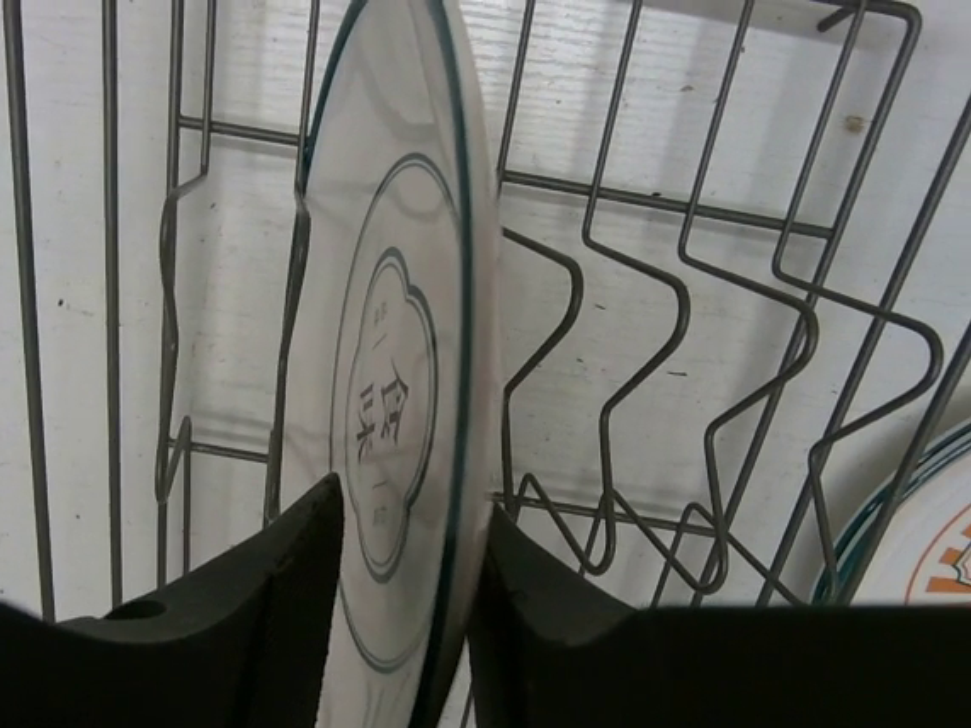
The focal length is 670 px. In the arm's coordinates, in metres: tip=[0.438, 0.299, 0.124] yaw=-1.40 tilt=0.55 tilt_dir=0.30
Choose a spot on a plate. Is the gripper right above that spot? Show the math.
Plate: pixel (922, 565)
Going straight down, the gripper lands at: (436, 368)
Gap right in the image ≈ 0.192 m
Gap up in the image ≈ -0.072 m
Image right, in the arm's axes = (cos(yaw), sin(yaw)) = (cos(-1.40), sin(-1.40)) = (0.170, -0.985)
Image up, in the arm's axes = (-sin(yaw), cos(yaw)) = (0.985, 0.170)
Move = gap right × image right + gap up × image up = 0.192 × (0.170, -0.985) + (-0.072) × (0.985, 0.170) = (-0.038, -0.201) m
Goal = tip + move = (0.438, 0.299) + (-0.038, -0.201) = (0.400, 0.098) m
Length of the move = √((-0.038)² + (-0.201)²) = 0.205 m
Lined up (within 0.02 m)? 0.205 ≥ 0.02, so no
